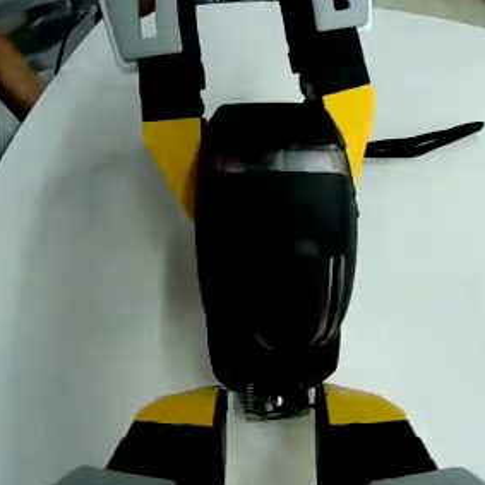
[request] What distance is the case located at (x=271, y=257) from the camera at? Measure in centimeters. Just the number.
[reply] 8.8
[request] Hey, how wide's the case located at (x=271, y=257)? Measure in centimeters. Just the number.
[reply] 4.1
